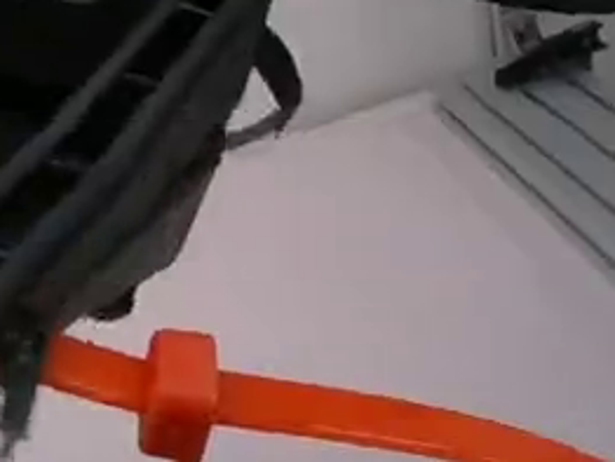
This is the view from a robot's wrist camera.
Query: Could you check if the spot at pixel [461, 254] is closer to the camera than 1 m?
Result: yes
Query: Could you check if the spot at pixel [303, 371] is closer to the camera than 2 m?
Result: yes
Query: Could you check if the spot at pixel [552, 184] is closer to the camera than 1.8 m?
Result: yes
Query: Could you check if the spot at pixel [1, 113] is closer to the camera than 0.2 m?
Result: yes
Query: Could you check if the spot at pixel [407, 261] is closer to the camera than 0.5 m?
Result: no
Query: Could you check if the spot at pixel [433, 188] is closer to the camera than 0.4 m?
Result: no
